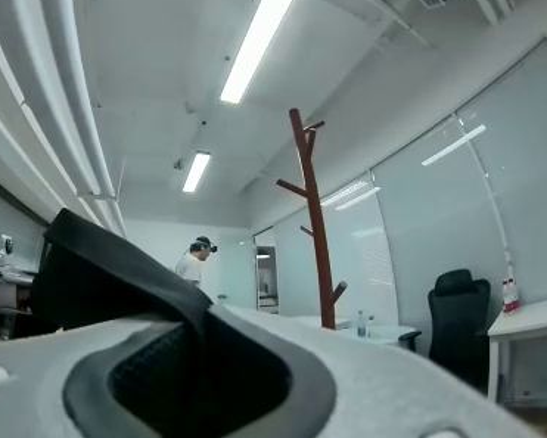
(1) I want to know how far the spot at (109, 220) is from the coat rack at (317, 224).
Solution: ~2.93 meters.
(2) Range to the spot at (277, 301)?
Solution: ~4.09 meters.
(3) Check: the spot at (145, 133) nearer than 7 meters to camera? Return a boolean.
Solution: True
